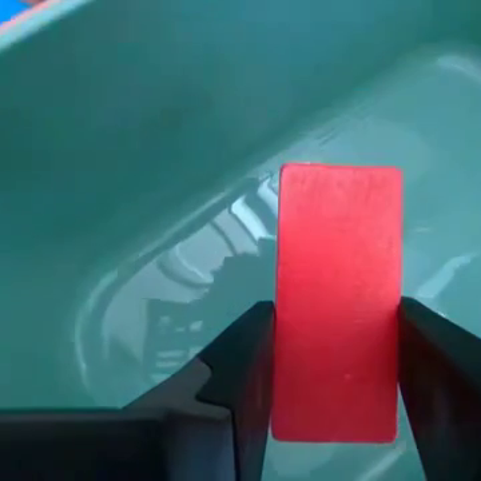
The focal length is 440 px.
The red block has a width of 25 mm.
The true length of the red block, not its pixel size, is 57 mm.
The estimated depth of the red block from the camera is 90 mm.
